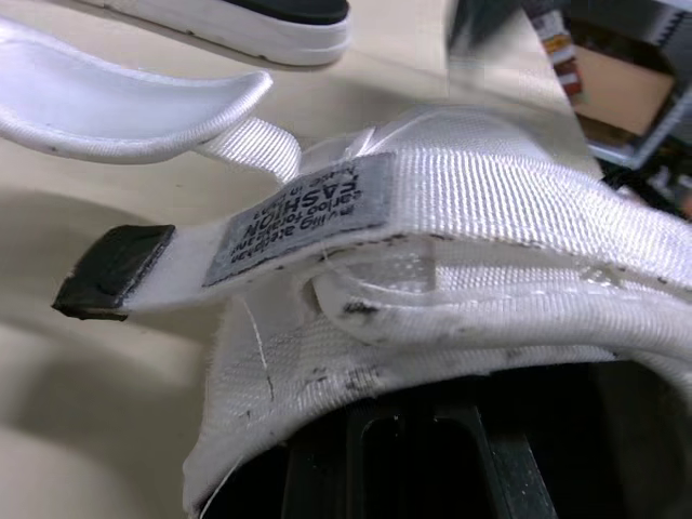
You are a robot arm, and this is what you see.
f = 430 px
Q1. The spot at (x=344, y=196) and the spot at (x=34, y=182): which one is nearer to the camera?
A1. the spot at (x=344, y=196)

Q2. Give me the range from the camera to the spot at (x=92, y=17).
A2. ~22.9 cm

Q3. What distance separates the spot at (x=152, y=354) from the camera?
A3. ~11.3 cm

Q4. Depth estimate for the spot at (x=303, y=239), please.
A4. ~6.0 cm

